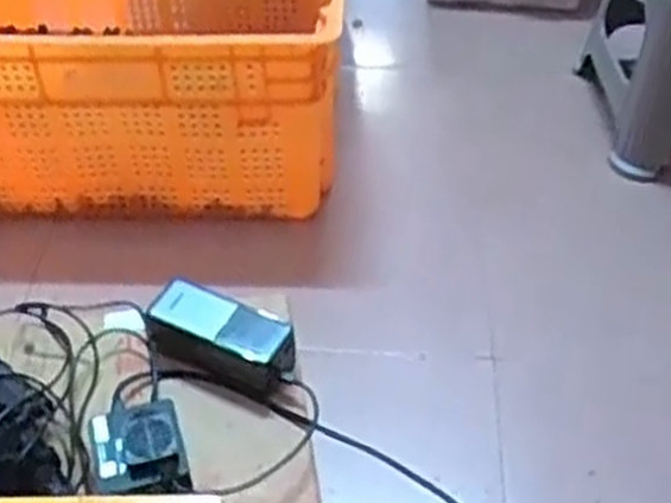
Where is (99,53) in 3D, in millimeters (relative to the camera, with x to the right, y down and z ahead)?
(-287, -240, 1144)

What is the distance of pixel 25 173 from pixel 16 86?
13.8 centimetres

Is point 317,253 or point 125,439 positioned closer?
point 125,439

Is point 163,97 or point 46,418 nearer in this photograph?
point 46,418

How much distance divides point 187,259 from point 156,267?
52mm

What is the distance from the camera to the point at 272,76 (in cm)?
111.5

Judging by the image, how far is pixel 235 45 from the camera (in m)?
1.091

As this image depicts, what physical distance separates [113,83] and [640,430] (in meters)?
0.916

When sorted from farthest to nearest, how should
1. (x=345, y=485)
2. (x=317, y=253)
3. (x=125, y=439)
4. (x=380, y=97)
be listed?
(x=380, y=97) → (x=317, y=253) → (x=345, y=485) → (x=125, y=439)

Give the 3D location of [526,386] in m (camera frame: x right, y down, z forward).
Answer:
(0.268, 0.189, 1.338)

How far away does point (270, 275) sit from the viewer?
4.615ft

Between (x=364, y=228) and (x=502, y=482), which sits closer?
(x=502, y=482)

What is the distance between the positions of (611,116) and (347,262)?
44.2 cm

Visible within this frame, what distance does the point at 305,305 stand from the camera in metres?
1.235

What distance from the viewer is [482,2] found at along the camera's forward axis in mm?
1680

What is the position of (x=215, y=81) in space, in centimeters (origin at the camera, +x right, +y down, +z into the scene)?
(-14.6, -20.7, 114.7)

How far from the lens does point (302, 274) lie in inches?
55.18

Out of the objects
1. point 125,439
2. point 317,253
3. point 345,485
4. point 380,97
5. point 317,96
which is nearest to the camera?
point 125,439

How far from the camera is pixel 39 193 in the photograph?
1288mm

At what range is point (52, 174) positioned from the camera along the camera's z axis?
1259 millimetres

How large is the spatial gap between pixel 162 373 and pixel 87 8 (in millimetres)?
862

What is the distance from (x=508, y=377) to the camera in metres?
1.328

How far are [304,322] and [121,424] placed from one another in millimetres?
509
